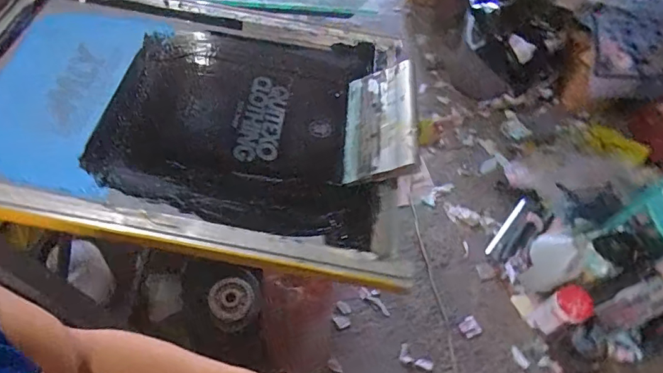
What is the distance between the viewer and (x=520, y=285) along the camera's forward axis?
5.309 feet

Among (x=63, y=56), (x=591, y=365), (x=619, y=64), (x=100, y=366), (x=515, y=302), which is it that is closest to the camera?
(x=100, y=366)

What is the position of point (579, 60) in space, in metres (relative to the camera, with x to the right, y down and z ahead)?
(0.969, -0.503, 1.965)

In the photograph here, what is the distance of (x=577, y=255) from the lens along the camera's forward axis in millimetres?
1521

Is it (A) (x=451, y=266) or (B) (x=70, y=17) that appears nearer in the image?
(B) (x=70, y=17)

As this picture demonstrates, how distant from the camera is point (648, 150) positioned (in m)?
1.934

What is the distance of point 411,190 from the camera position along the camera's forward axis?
5.930 feet

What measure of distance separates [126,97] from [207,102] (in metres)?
0.142

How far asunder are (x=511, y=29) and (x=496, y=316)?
1.048 metres

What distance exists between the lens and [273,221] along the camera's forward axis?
2.227ft

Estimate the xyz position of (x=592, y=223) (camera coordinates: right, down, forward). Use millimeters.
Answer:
(853, 116, 1693)

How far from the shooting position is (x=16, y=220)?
57.0 centimetres

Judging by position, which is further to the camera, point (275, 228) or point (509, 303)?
point (509, 303)

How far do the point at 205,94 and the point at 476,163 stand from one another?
1.417 m

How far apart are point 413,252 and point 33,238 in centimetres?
120.2

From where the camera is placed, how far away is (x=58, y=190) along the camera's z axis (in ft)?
2.021

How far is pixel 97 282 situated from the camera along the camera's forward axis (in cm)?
132.1

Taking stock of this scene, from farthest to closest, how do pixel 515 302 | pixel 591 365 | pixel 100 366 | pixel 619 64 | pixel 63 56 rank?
pixel 619 64
pixel 515 302
pixel 591 365
pixel 63 56
pixel 100 366

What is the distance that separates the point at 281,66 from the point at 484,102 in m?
1.453

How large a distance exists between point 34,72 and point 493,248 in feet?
4.874

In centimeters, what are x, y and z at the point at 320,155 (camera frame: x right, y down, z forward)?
(-2.1, -5.2, 76.6)

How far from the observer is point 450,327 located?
5.089ft

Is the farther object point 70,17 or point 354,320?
point 354,320
